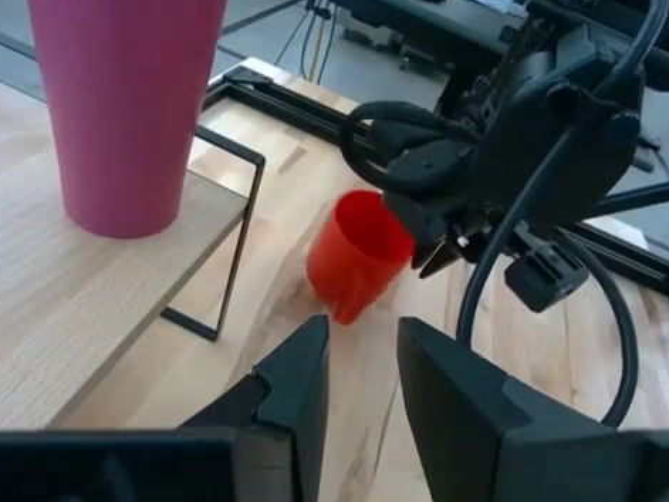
### Taking 12 cm as the threshold, is the magenta tumbler at (128, 94) beyond it from the camera? Return a boolean.
True

### Taking 7.7 cm as the threshold, is the spot at (155, 46) beyond it from the camera? Return a boolean.
True

### Taking 49 cm as the threshold, is the spot at (615, 78) beyond it from the camera? Return a boolean.
False

### Taking 20 cm as the threshold, is the spot at (340, 438) beyond it from the camera? Return a boolean.
True

### Taking 13 cm as the threshold, is the spot at (303, 406) beyond it from the camera? Return a boolean.
False

### Taking 5.1 cm as the threshold, is the spot at (469, 394) beyond it from the camera? Return a boolean.
True

